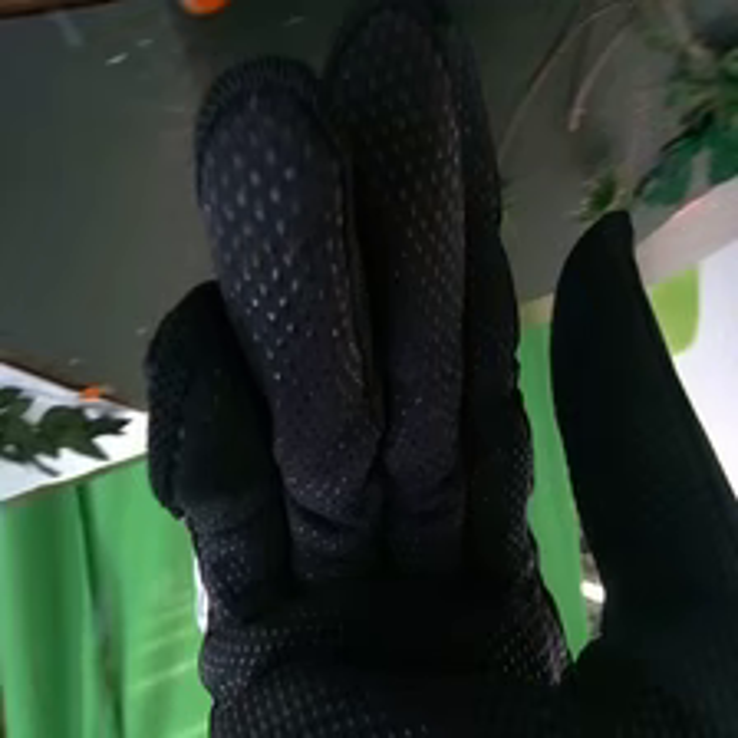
[request] What's the range from the camera to the point at [77, 650] (centimetres)? Format: JSON
[reply] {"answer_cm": 112}
[request] Give the depth of the point at [166, 644] relative to the camera. In centimetres, please. Format: JSON
[reply] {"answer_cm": 121}
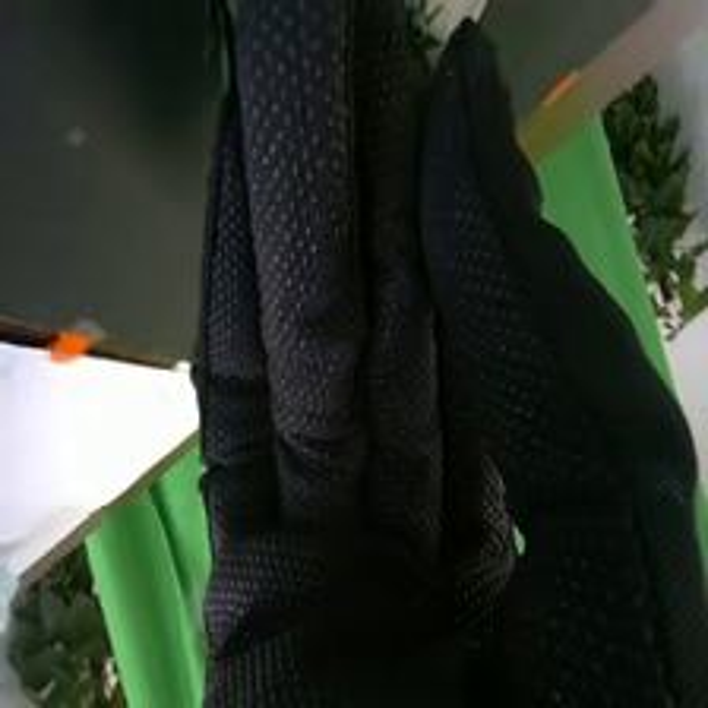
[request] What's the range from the camera to the point at [80, 286] (centimetres)? Format: JSON
[reply] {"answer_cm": 11}
[request] Give the depth of the point at [276, 589] relative to the camera. In centimetres, please. Format: JSON
[reply] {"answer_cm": 8}
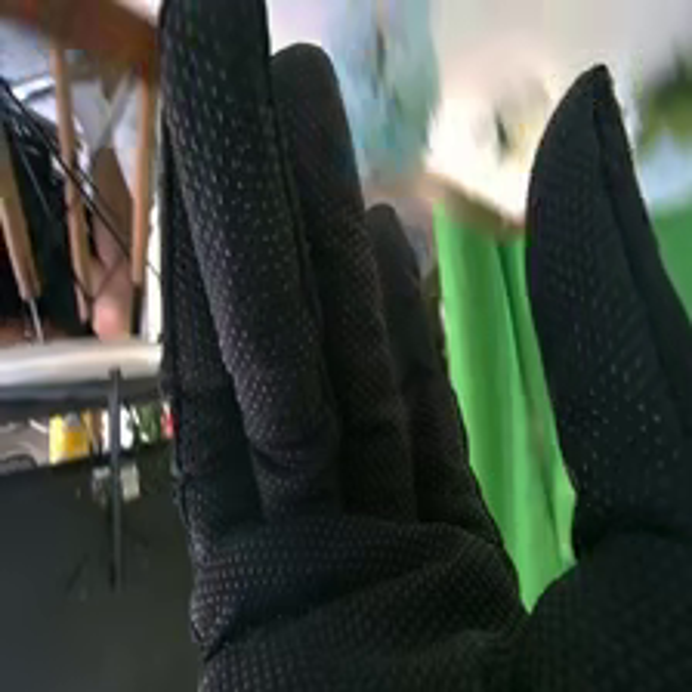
[request] What's the range from the camera to the point at [91, 659] (centimetres)? Format: JSON
[reply] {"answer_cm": 61}
[request] Give the depth of the point at [338, 35] relative to the camera. In centimetres, please. Format: JSON
[reply] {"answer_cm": 13}
